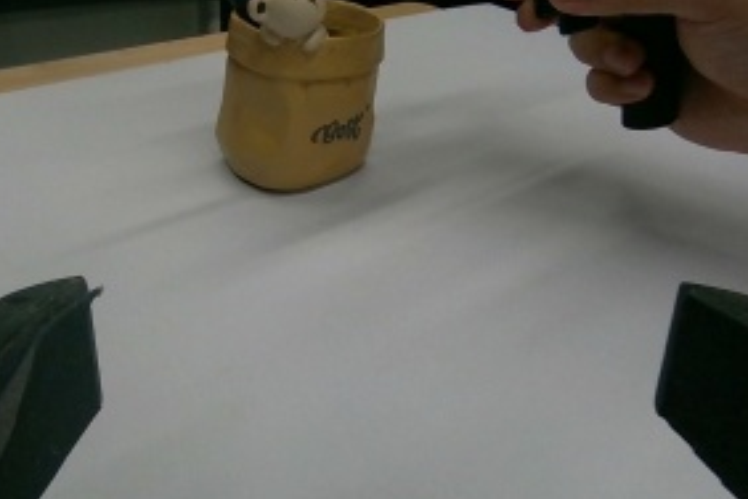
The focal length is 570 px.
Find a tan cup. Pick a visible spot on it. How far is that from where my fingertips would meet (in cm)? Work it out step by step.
Where the fingertips would meet: at (368, 302), depth ≈ 11.2 cm
Tan cup: at (295, 102), depth ≈ 26.5 cm
Forward = object depth − fingertip depth = 26.5 − 11.2 = 15.3 cm
Right of the fingertips ≈ -2.1 cm
Down from the fingertips ≈ -8.5 cm
Total distance = √(forward² + right² + down²) = √(15.3² + (-2.1)² + (-8.5)²) = 17.6 cm
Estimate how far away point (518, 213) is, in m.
0.302
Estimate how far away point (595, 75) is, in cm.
28.2
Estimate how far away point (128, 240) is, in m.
0.257
